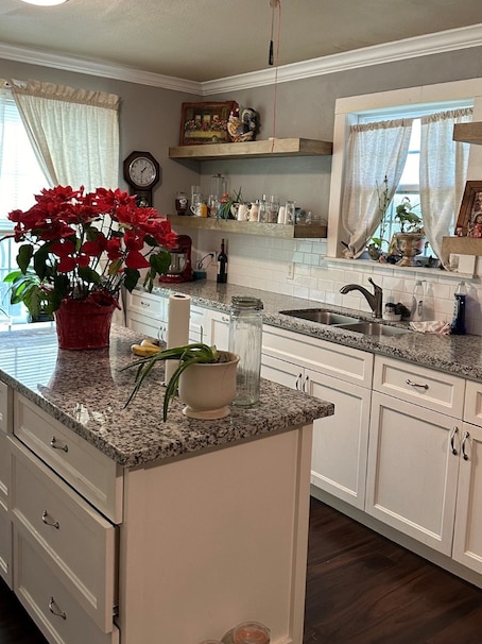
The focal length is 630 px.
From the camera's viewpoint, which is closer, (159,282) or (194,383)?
(194,383)

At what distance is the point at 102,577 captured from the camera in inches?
64.6

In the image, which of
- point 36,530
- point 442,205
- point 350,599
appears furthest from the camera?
point 442,205

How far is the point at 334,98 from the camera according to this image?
12.7 ft

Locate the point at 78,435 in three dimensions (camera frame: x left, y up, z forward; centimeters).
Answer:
(44, -31, 176)

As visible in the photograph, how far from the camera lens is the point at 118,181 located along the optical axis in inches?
185

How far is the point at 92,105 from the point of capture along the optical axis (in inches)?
176

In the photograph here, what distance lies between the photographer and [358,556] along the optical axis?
2855 millimetres

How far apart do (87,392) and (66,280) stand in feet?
1.97

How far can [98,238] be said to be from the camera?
2.24 m

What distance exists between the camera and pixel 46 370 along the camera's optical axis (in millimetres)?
2214

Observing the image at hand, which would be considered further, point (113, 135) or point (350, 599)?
point (113, 135)

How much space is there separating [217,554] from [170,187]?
3.66 meters

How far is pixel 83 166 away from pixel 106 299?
234 centimetres

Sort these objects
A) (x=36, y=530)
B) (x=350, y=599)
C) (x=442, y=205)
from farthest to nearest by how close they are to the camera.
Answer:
(x=442, y=205)
(x=350, y=599)
(x=36, y=530)

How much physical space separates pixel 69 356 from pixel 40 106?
8.32 ft

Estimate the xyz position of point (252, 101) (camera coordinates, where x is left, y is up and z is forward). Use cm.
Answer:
(-8, 160, 452)

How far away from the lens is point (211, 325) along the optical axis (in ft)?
13.0

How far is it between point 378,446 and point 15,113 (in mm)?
3195

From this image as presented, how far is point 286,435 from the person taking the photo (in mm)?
1889

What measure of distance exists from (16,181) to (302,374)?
2.46 metres

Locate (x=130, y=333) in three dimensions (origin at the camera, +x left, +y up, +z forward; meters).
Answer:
(0.50, -0.05, 2.88)

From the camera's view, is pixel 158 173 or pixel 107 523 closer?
pixel 107 523
